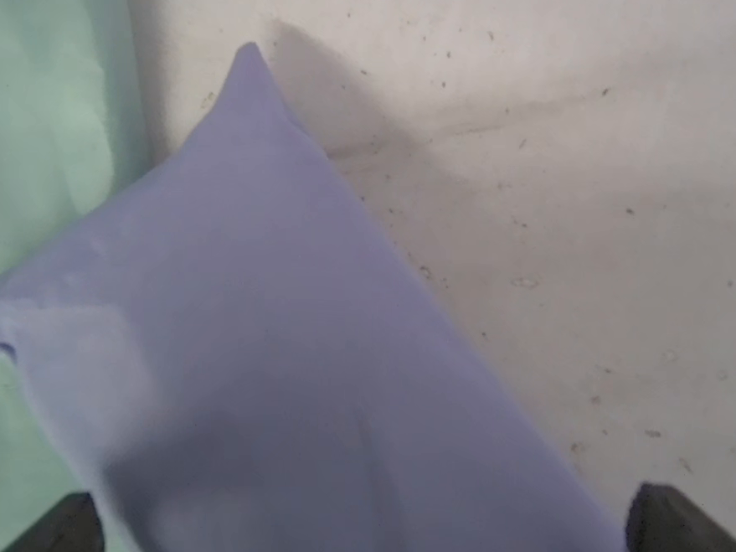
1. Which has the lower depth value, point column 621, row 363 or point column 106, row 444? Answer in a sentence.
When point column 621, row 363 and point column 106, row 444 are compared by distance to the camera, the closer is point column 106, row 444.
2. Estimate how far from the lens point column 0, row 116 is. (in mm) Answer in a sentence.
The z-distance from the camera to point column 0, row 116 is 131 mm.
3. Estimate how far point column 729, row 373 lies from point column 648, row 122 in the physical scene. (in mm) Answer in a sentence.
Taking depth into account, point column 648, row 122 and point column 729, row 373 are 58 mm apart.
